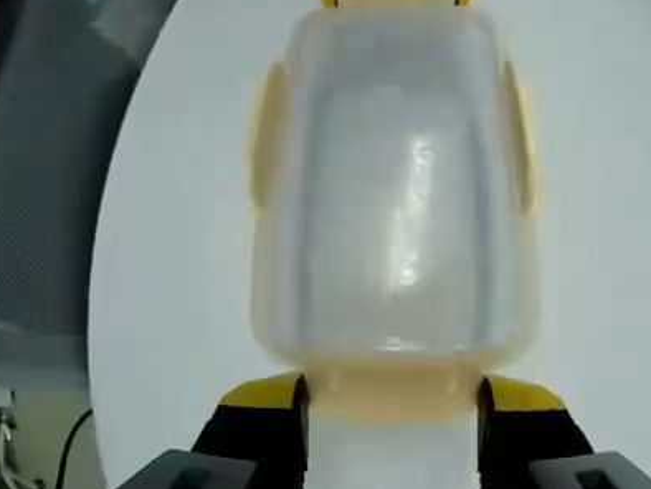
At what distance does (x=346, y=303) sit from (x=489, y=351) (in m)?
0.082

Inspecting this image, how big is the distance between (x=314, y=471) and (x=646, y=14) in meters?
0.509

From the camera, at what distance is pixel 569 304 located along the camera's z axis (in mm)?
165

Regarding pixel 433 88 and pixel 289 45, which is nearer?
pixel 433 88

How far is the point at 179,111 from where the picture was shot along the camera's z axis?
0.244 meters

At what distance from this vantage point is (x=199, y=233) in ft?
0.717

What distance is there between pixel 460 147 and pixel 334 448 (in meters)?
0.184

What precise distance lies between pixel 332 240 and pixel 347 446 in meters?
0.118

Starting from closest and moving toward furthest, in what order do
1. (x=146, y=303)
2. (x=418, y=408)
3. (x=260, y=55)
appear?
(x=418, y=408), (x=146, y=303), (x=260, y=55)

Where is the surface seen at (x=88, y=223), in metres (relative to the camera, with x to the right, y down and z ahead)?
(-0.227, -0.015, 0.276)

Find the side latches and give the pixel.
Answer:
[266, 134]

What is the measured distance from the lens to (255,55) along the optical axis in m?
0.241

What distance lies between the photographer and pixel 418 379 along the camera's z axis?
0.378ft

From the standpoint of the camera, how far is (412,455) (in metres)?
0.168

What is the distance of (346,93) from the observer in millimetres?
197

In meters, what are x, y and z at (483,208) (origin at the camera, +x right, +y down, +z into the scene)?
(0.082, -0.018, 0.168)

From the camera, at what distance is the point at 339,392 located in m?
0.121

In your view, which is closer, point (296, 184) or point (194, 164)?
point (296, 184)
